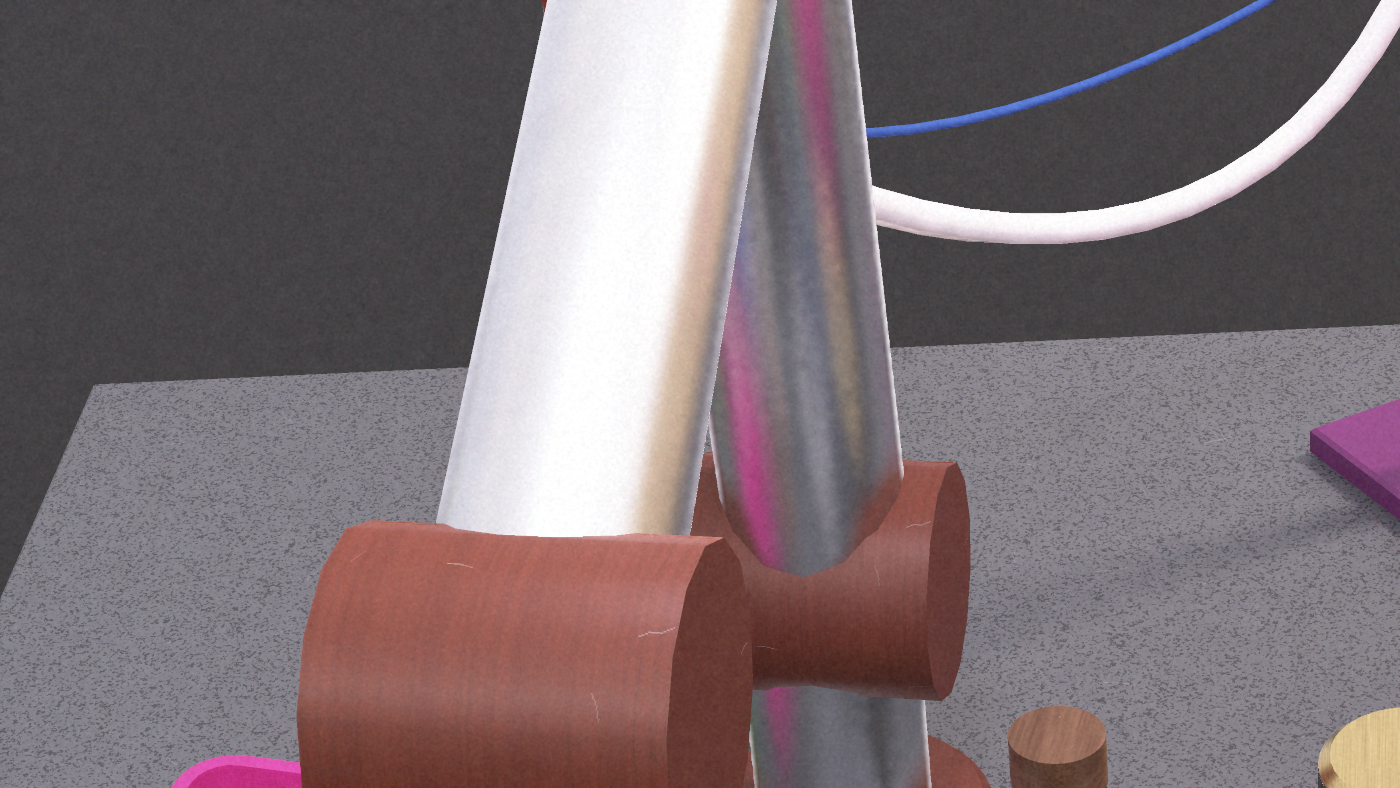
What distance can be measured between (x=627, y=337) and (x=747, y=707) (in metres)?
0.104

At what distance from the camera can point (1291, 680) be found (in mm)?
1492

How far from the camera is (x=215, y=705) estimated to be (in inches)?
61.10

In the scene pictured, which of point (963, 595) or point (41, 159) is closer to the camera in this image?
point (963, 595)

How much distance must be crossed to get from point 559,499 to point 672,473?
3.7 cm

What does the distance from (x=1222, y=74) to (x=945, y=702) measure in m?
1.986

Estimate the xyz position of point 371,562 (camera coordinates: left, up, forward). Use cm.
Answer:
(8.4, -4.3, 90.6)

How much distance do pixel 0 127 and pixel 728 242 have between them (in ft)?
8.757

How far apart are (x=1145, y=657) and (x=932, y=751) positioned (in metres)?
0.145

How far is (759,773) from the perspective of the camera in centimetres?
136.5

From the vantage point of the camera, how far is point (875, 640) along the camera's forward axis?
1291 mm

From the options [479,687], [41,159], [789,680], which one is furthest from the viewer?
[41,159]

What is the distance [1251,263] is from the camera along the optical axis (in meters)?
3.071

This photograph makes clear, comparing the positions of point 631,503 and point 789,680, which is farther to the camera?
point 789,680

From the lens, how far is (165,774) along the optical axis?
4.956ft

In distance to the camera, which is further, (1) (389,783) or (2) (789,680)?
(2) (789,680)

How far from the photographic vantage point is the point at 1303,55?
11.212ft

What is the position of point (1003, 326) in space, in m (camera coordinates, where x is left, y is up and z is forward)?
(-0.258, 0.057, 3.017)

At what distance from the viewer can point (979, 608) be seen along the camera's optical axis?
5.119 ft

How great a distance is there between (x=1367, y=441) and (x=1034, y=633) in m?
0.197

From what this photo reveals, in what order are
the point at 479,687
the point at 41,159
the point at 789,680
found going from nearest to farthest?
the point at 479,687, the point at 789,680, the point at 41,159

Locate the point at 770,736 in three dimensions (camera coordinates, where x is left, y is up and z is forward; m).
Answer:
(-0.027, -0.130, 1.346)

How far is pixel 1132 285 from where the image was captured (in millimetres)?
3057
